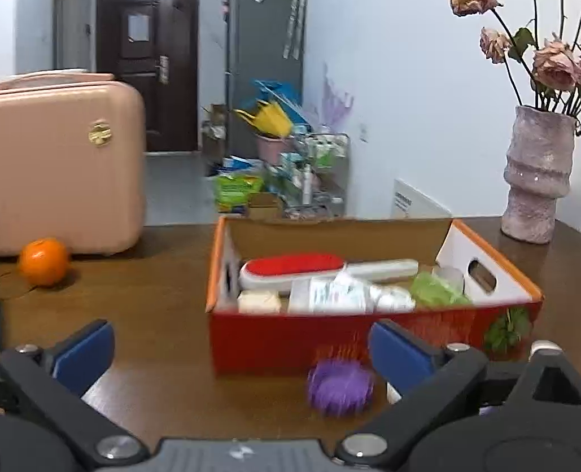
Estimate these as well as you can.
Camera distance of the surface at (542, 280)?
54.6 cm
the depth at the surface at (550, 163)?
61.2 cm
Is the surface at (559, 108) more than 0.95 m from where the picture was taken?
Nope
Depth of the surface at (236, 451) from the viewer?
5.9 cm
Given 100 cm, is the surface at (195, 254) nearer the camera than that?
Yep
